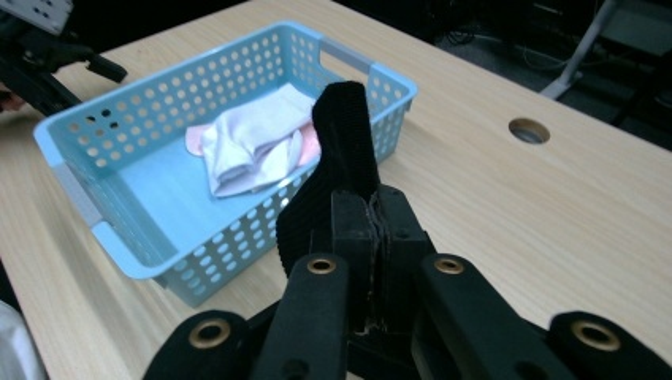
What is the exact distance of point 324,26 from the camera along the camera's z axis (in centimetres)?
59.5

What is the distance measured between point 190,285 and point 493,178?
31.6cm

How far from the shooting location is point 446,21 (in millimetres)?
1744

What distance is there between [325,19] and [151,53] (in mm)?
294

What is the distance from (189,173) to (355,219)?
1.089ft

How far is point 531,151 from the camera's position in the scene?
15.85 inches

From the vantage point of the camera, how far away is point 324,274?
0.07m

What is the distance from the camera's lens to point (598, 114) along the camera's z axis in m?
1.44

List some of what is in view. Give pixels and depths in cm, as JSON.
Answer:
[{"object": "black sock", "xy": [343, 149], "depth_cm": 10.2}, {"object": "basket", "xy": [118, 246], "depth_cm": 22.2}]

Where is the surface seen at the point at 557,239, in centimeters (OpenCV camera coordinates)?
(21.2, 4.8, 32.7)

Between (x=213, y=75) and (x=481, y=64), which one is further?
(x=481, y=64)

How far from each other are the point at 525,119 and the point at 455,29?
1.69 m

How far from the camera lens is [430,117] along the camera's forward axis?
0.44 meters

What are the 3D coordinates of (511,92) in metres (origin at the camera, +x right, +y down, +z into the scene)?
(0.243, -0.135, 0.475)

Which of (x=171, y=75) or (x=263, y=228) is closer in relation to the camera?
(x=263, y=228)

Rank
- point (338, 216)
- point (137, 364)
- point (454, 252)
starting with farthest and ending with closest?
point (454, 252), point (137, 364), point (338, 216)

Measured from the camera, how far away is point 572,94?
152.5cm

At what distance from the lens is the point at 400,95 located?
1.159ft
